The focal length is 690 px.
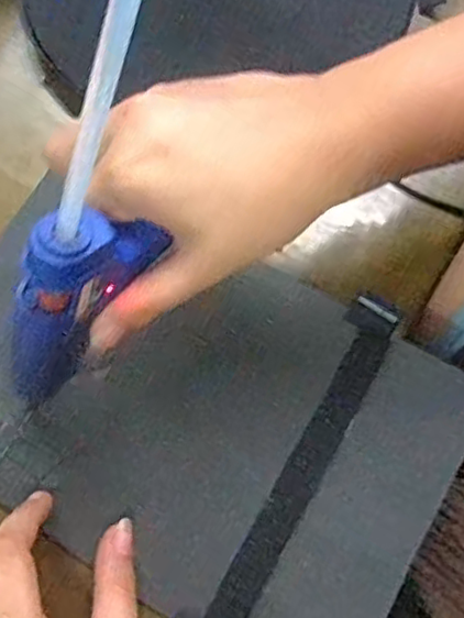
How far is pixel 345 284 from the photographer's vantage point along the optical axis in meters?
0.355

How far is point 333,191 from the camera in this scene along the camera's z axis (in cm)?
25.0

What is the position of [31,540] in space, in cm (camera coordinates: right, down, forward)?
(-8.2, 9.4, 28.0)

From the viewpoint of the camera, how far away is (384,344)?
34.0 centimetres

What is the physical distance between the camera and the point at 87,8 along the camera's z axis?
37.5 cm

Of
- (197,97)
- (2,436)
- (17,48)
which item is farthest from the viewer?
(17,48)

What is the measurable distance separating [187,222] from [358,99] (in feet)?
0.248

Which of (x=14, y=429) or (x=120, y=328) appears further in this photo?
(x=14, y=429)

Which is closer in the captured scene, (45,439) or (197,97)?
(197,97)

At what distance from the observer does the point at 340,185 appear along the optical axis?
0.250 m

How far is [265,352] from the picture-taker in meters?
0.343

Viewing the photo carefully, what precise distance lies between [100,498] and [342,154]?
0.184 metres

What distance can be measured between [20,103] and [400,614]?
32.6cm

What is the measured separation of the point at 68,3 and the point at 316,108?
20.1cm

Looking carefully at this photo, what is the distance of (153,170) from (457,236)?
18.7cm

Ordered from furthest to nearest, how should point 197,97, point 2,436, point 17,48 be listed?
point 17,48 > point 2,436 > point 197,97

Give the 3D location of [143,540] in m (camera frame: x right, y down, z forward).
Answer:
(-0.040, 0.103, 0.311)

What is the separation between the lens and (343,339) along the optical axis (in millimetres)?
343

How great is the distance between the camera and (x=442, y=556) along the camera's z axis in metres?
0.334

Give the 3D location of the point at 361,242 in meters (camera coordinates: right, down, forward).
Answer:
(0.064, -0.034, 0.357)

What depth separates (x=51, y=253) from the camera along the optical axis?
0.719ft

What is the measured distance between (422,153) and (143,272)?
0.111 meters
